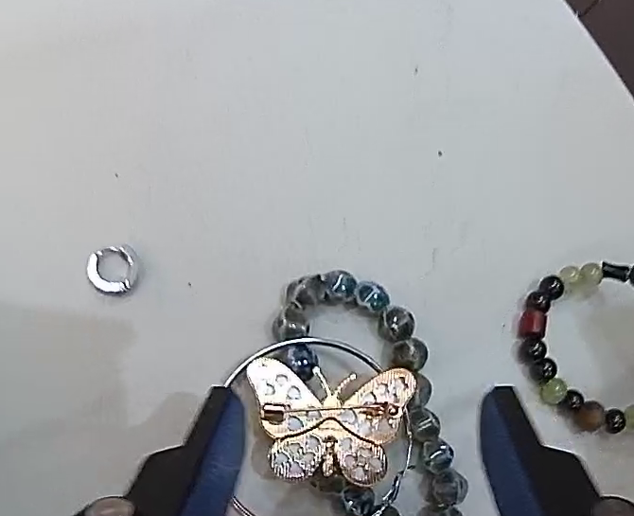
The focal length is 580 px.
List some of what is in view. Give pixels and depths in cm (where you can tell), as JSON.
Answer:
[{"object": "grey-blue bead bracelet", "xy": [402, 340]}, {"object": "gold butterfly brooch", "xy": [331, 425], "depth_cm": 14.0}, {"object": "small silver ring", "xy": [111, 269]}, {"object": "white table", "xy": [166, 65], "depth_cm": 16.8}]

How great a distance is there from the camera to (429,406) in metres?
0.156

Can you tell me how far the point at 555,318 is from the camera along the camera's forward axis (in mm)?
178

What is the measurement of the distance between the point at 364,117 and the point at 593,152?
0.097 metres

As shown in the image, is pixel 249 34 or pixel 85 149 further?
pixel 249 34

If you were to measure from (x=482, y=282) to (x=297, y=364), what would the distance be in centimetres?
6.5

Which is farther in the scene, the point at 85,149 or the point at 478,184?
the point at 478,184

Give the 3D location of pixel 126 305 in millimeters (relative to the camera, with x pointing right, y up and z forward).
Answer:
(-48, -12, 142)

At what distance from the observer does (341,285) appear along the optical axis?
156 mm

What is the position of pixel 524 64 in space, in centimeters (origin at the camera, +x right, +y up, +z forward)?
(8.3, 7.8, 21.5)

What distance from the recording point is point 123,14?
0.170m

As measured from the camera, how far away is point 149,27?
0.171 m

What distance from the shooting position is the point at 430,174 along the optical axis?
182 mm

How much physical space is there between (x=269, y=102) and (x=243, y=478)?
0.109 m

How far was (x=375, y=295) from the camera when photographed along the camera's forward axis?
15.9 centimetres

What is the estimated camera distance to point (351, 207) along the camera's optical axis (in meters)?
0.170

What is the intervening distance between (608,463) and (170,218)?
155mm
